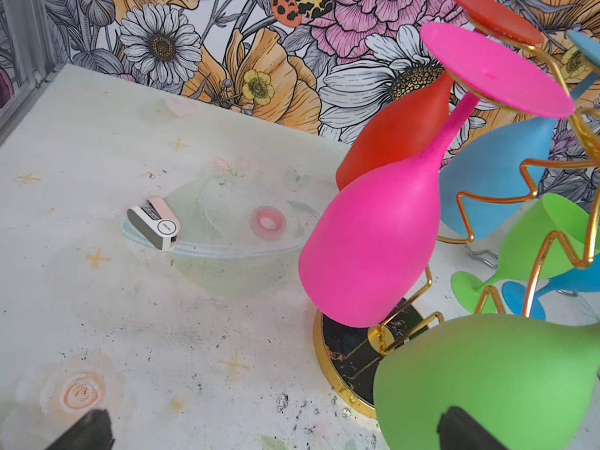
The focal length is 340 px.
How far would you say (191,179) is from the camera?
18.84 inches

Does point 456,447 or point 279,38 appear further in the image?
point 279,38

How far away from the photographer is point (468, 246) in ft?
1.998

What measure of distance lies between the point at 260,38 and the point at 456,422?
22.83 inches

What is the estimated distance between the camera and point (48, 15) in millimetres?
513

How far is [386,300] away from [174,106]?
487 millimetres

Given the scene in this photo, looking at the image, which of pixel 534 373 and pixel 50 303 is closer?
pixel 534 373

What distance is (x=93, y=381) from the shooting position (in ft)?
0.953

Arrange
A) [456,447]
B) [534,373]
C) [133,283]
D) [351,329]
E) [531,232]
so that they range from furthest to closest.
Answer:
[531,232]
[351,329]
[133,283]
[534,373]
[456,447]

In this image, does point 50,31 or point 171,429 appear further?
point 50,31

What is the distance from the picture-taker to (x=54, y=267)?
33.8 centimetres

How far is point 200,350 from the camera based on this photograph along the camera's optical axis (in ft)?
1.119

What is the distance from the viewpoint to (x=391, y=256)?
21.2cm

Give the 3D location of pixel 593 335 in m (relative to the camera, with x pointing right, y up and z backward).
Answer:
(0.123, -0.044, -0.152)

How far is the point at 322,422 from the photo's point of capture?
34.2 cm

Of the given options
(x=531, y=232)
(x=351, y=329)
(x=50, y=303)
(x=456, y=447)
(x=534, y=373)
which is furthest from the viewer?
(x=531, y=232)

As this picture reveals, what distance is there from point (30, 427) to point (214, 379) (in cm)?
15.0

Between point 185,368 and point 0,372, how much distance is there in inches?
5.97

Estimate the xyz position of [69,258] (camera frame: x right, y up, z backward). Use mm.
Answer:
(-247, -33, -349)

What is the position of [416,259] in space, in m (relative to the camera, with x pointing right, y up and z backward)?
(0.072, -0.020, -0.218)

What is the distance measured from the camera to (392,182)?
208mm

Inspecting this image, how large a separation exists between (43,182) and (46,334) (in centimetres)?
18.5

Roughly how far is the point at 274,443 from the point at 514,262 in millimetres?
362
